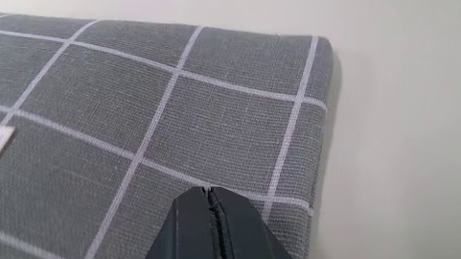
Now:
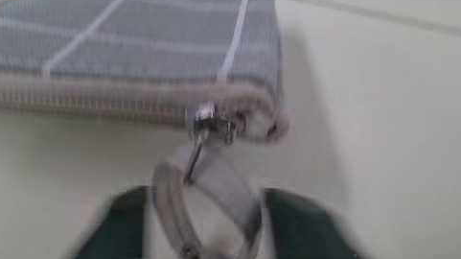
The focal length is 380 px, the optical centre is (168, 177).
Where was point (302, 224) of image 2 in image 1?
on the gripper
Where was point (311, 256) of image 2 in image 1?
on the gripper
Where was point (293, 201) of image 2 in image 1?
on the gripper
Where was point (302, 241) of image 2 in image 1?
on the gripper
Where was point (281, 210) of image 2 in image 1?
on the gripper
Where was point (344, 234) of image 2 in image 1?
on the gripper
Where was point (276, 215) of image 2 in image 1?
on the gripper
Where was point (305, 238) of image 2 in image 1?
on the gripper
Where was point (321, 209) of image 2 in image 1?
on the gripper
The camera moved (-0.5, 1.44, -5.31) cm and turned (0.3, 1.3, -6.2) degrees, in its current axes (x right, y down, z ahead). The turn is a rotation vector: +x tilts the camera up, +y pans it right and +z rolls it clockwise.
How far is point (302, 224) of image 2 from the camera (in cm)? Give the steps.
Match in image 1: it moves with the camera, so can't triangulate
Estimated depth ≈ 7.7 cm
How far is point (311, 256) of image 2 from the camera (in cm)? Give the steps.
Match in image 1: it moves with the camera, so can't triangulate
Estimated depth ≈ 7.0 cm
